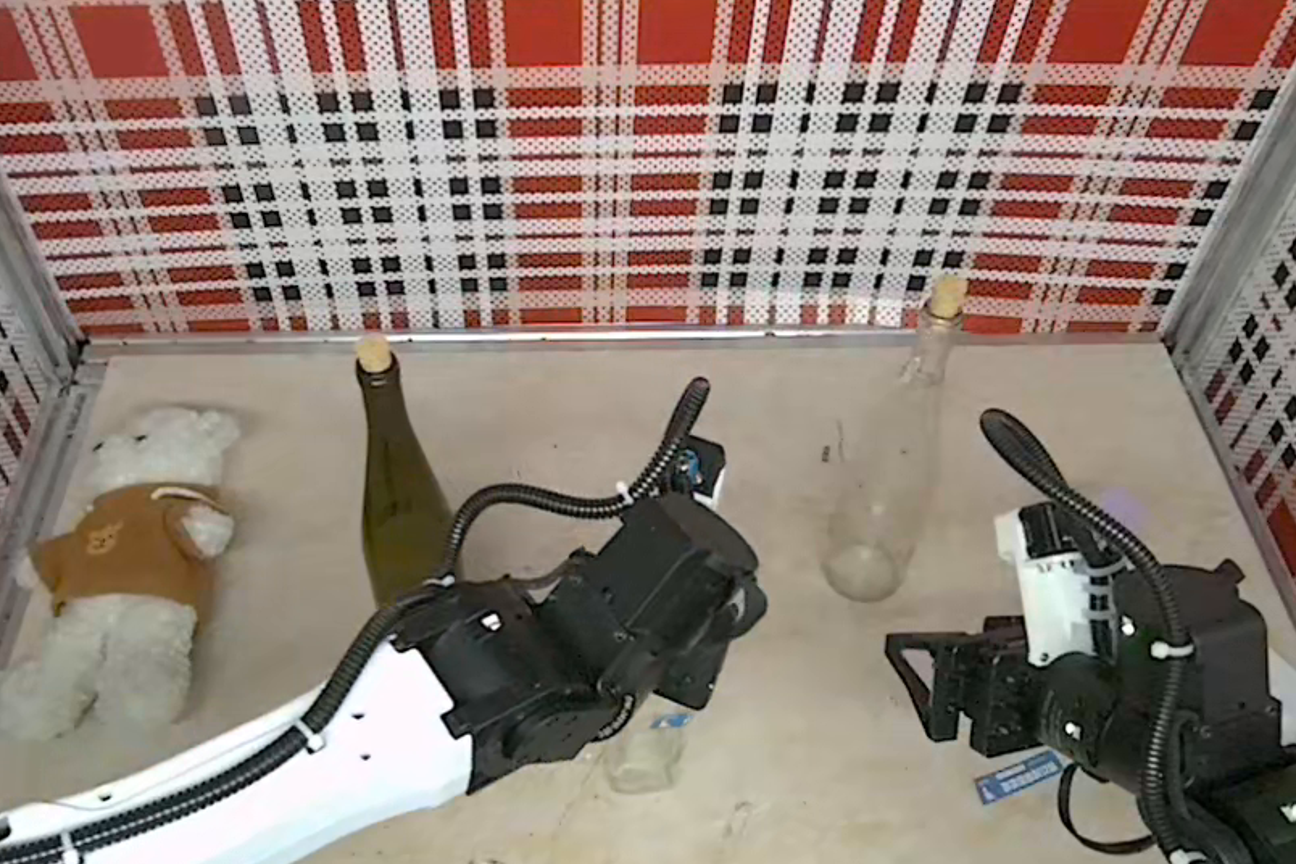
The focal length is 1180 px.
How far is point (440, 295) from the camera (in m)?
1.266
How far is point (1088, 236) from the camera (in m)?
1.190
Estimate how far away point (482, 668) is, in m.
0.510
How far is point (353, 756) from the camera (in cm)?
47.7
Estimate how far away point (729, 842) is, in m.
0.901
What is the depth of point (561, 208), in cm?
117.5
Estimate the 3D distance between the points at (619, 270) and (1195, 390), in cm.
62.1
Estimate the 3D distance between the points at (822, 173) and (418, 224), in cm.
40.1
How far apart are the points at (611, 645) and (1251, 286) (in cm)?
93.2
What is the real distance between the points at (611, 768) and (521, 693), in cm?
46.6
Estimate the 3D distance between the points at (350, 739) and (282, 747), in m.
0.028
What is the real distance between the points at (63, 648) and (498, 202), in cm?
56.7
